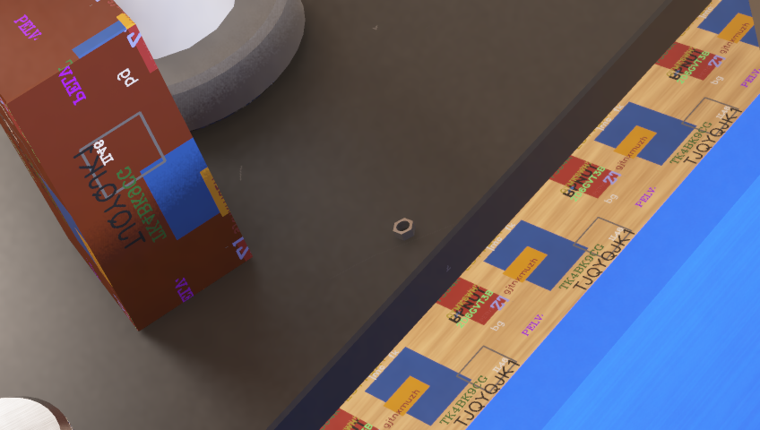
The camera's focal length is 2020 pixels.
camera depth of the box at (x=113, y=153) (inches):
37.2
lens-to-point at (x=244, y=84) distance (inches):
43.1
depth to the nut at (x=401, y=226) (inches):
39.5
